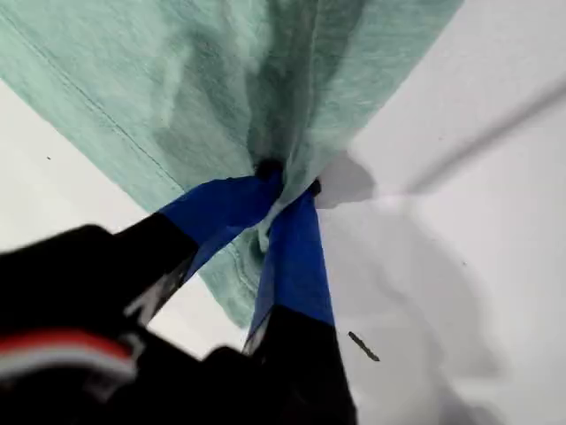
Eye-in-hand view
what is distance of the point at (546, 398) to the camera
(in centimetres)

about 16.1 centimetres

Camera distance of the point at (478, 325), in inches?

about 5.8 inches

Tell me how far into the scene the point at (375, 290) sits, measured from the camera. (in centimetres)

about 15.3 centimetres

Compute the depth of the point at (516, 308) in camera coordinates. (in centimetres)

about 13.8 centimetres

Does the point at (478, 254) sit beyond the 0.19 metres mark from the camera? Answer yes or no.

no

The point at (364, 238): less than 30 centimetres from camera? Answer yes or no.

yes

